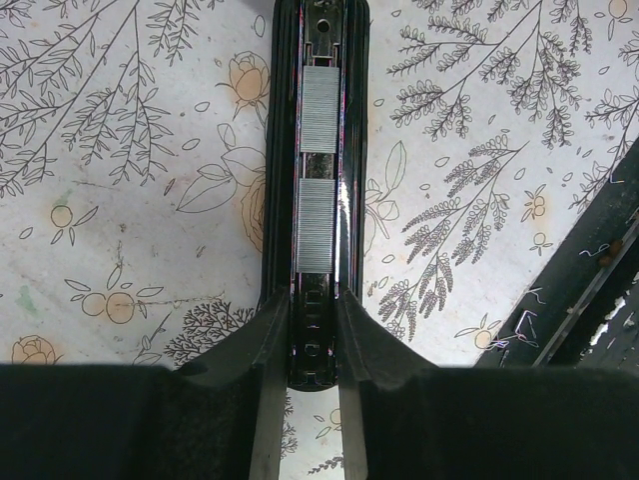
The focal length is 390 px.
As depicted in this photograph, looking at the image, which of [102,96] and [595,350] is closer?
[102,96]

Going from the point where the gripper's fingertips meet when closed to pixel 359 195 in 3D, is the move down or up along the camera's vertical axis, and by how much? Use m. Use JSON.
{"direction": "up", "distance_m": 0.037}

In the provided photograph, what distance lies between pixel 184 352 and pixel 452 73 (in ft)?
0.533

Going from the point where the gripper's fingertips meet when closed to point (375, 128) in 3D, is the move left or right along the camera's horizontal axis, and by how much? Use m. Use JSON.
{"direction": "right", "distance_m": 0.026}

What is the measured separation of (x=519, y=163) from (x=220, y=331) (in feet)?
0.488

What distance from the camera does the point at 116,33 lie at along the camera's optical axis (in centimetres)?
14.8

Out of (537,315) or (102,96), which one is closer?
(102,96)

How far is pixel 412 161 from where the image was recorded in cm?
16.5

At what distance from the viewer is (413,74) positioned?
163 mm

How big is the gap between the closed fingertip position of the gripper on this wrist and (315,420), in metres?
0.060

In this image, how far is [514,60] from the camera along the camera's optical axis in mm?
168

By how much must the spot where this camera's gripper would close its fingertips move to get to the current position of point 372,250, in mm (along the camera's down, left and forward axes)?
(-16, -26, 16)

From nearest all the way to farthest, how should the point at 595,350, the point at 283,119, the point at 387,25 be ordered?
1. the point at 283,119
2. the point at 387,25
3. the point at 595,350

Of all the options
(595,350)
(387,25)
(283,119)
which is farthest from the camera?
(595,350)

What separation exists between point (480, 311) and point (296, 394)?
0.089 metres

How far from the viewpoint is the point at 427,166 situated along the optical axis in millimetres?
166

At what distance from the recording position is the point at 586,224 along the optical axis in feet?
0.640

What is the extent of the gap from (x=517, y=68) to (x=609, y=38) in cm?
4.6

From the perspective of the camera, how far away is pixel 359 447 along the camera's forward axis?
0.057 meters

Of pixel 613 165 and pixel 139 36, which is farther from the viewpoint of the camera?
pixel 613 165

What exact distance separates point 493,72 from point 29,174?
0.194 meters

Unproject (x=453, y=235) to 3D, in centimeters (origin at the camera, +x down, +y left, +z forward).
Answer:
(-0.4, -5.8, 17.0)

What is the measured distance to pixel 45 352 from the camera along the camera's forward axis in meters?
0.152

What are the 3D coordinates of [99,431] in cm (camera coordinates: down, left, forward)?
(1.5, 1.8, 3.1)

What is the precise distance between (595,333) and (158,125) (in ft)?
0.703

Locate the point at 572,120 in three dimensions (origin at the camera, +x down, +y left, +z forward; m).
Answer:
(-0.056, -0.113, 0.173)

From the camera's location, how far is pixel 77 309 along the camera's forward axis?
0.153 metres
